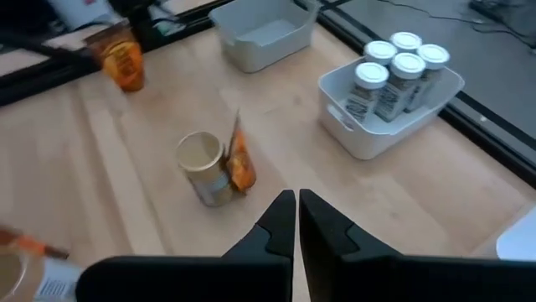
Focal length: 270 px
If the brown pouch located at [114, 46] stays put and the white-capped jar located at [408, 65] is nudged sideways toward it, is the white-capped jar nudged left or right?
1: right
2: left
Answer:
2
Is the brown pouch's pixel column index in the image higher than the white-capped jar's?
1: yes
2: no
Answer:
2
